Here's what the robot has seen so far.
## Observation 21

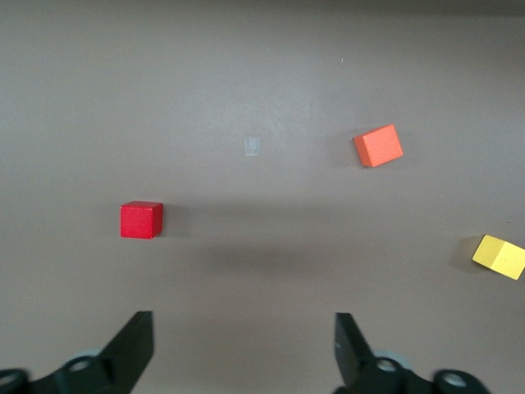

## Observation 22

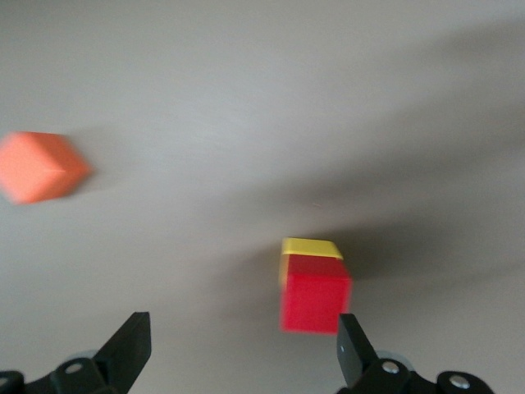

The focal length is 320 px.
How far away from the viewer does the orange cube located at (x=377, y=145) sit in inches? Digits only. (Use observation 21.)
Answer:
18.5
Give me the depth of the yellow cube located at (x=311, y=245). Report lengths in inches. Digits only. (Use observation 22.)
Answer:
11.9
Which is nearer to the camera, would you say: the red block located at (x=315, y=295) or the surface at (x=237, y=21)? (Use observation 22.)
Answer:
red block located at (x=315, y=295)
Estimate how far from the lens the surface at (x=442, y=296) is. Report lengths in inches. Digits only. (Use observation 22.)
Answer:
12.9
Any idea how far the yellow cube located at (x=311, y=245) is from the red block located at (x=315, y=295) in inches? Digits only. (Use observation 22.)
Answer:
2.9
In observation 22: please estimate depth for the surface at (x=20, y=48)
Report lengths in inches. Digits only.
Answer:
11.8
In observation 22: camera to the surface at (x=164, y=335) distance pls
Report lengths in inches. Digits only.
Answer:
13.8
